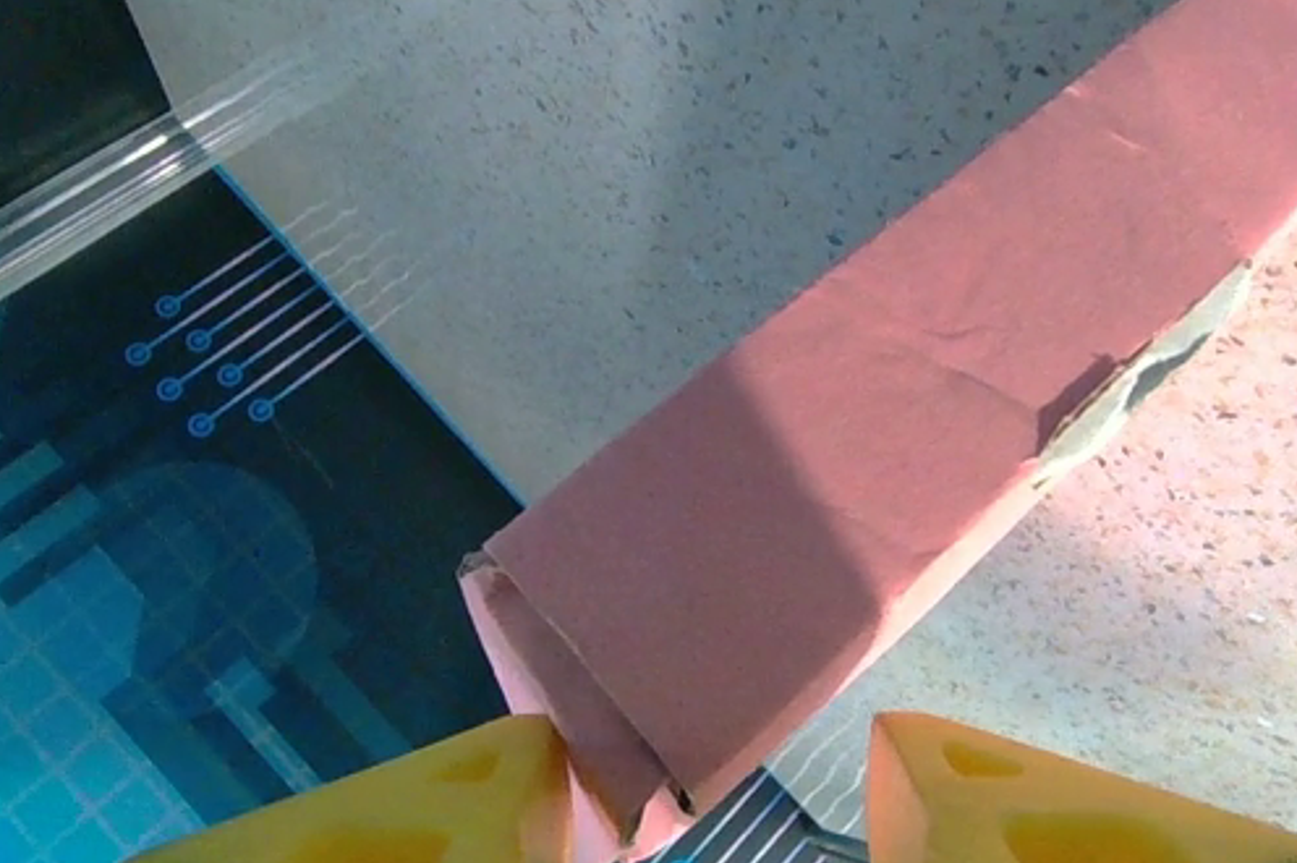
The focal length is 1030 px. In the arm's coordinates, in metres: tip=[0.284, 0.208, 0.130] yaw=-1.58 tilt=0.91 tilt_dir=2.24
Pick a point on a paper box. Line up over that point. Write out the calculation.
Paper box: at (730, 563)
Going straight down, the gripper lands at: (722, 764)
Gap right in the image ≈ -0.009 m
Gap up in the image ≈ 0.012 m
Image right, in the arm's axes = (cos(yaw), sin(yaw)) = (cos(-1.58), sin(-1.58)) = (-0.009, -1.000)
Image up, in the arm's axes = (-sin(yaw), cos(yaw)) = (1.000, -0.009)
Move = gap right × image right + gap up × image up = -0.009 × (-0.009, -1.000) + 0.012 × (1.000, -0.009) = (0.012, 0.009) m
Goal = tip + move = (0.284, 0.208) + (0.012, 0.009) = (0.296, 0.217) m
Length of the move = √(0.012² + 0.009²) = 0.015 m
Lined up to begin with (within 0.02 m)? 0.015 < 0.02, so yes
